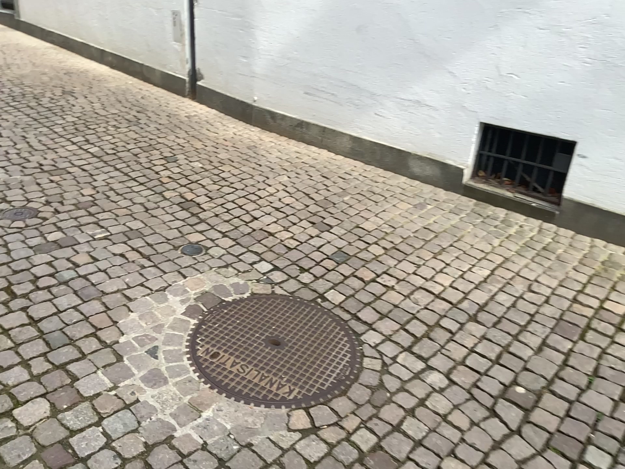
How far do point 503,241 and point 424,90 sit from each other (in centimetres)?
121

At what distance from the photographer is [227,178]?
12.0 ft

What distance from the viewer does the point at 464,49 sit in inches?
131

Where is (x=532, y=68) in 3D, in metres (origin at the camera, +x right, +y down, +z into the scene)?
(1.34, -0.99, 3.09)

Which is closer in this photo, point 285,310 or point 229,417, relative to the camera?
point 229,417

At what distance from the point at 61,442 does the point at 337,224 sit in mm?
1955

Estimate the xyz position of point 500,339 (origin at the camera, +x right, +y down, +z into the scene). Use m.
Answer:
(0.86, 0.47, 2.32)

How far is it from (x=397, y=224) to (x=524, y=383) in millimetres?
1325

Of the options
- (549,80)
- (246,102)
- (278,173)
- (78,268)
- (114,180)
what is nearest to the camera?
(78,268)

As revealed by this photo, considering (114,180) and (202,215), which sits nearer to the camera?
(202,215)

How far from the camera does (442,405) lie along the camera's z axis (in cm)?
198

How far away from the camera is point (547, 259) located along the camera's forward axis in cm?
291

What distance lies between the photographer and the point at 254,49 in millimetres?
4508

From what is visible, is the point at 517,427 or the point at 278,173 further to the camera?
the point at 278,173

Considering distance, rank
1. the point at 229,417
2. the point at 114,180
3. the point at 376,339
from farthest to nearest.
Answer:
the point at 114,180
the point at 376,339
the point at 229,417

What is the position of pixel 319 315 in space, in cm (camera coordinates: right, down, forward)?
(6, 37, 242)

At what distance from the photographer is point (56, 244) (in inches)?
105

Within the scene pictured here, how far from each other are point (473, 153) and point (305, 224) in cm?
126

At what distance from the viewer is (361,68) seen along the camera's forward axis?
12.6ft

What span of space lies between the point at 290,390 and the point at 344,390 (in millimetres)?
208

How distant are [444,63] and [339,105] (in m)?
0.93

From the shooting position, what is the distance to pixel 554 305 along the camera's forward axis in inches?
100

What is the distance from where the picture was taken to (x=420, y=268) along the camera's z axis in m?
2.80
